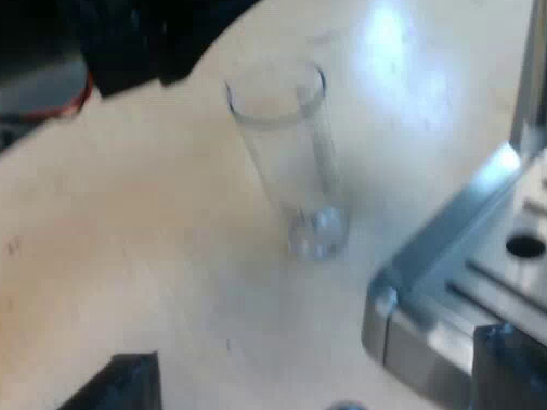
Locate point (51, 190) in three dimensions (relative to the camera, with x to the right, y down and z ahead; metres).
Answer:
(-0.170, -0.011, 0.521)

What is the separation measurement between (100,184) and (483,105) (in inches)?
11.37

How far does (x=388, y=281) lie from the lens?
325mm

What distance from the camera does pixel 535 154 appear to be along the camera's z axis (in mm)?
318

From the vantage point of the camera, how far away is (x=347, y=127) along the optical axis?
48.9 cm

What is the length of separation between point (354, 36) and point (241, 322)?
0.927 feet

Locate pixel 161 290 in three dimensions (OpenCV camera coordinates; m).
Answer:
(-0.072, 0.055, 0.428)

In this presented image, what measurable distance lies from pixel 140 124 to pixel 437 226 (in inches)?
11.56

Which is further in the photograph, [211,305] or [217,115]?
[217,115]

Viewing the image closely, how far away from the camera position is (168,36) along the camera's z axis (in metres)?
0.24

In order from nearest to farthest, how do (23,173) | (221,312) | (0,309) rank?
(221,312) → (0,309) → (23,173)

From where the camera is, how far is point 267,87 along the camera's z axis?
0.37 meters

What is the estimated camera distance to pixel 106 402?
0.303 ft

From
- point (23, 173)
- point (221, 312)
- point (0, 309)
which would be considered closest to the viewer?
point (221, 312)

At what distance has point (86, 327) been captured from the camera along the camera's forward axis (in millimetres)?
423

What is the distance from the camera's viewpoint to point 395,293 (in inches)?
12.47

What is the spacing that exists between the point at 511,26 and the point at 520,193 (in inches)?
9.21

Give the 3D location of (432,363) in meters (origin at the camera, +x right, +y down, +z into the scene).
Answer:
(0.075, 0.075, 0.307)

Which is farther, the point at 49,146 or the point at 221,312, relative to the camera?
the point at 49,146

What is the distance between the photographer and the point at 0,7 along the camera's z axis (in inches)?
9.33

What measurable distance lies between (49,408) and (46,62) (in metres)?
0.22

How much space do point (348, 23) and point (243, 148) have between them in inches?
6.32

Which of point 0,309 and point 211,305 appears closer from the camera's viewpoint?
point 211,305
